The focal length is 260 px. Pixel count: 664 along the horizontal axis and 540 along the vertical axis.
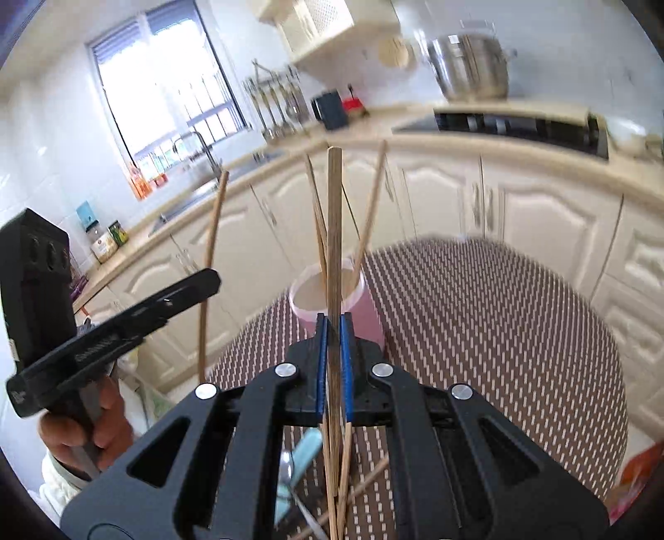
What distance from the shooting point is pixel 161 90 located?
1.111 metres

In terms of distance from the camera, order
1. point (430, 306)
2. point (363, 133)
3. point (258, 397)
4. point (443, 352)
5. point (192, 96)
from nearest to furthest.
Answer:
point (258, 397), point (443, 352), point (430, 306), point (363, 133), point (192, 96)

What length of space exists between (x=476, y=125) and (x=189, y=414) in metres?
0.844

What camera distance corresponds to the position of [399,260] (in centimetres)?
42.6

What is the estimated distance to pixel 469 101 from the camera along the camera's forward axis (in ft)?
2.168

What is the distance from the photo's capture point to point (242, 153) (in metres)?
1.502

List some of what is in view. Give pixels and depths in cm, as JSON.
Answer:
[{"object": "brown patterned mat", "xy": [477, 332], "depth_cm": 26.7}, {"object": "light-blue handle", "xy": [307, 452], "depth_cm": 21.0}]

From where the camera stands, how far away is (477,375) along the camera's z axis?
22.6 centimetres

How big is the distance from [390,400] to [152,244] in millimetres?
1183

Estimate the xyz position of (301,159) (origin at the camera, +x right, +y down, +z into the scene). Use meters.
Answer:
(-0.153, -0.462, 1.161)

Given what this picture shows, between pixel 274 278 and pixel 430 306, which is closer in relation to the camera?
pixel 430 306

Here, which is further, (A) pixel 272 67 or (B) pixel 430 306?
(A) pixel 272 67

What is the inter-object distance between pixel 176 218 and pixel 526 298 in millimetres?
1231

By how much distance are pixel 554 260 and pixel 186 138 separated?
1.822 m

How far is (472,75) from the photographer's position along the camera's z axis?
1.926ft

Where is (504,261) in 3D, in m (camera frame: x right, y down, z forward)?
(0.264, 0.007, 0.335)

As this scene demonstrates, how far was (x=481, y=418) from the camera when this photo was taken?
52 millimetres

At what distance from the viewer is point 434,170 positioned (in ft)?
2.442
